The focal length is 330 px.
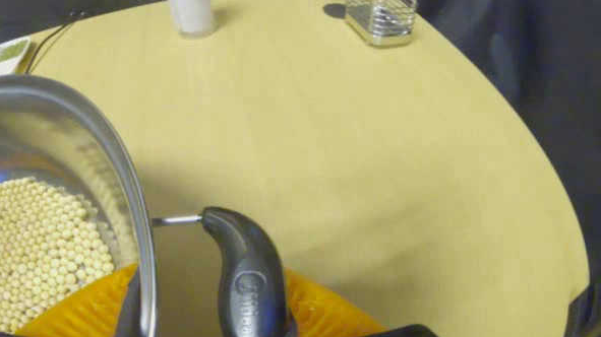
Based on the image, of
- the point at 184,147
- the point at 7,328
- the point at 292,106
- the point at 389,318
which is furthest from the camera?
the point at 292,106

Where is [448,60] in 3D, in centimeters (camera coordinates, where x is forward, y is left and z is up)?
(42.9, -23.3, 16.5)

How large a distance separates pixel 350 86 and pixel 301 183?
15.9cm

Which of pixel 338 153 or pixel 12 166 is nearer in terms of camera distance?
pixel 12 166

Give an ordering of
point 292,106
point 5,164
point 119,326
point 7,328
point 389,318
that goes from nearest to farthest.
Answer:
point 119,326 → point 7,328 → point 5,164 → point 389,318 → point 292,106

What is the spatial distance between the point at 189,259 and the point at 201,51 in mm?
314

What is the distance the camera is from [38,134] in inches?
5.89

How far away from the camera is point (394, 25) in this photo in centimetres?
40.9

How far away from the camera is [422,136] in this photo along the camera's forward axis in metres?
0.341

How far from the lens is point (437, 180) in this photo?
309mm

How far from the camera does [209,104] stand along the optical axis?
0.345m

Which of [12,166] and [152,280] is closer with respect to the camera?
[152,280]

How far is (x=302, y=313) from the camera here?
10.4cm

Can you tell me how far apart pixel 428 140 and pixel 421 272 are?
0.158 meters

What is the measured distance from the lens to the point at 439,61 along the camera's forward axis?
16.73 inches

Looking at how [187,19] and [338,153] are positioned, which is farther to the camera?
[187,19]

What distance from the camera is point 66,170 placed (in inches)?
6.51

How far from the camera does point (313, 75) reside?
385mm

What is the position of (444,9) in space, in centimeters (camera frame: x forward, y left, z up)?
(70.7, -41.6, 43.1)

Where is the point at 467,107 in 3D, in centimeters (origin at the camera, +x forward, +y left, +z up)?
(37.5, -22.0, 7.6)

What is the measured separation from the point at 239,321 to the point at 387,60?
414mm

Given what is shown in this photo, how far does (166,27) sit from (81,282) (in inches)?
17.74

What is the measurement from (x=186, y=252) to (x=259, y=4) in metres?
0.465
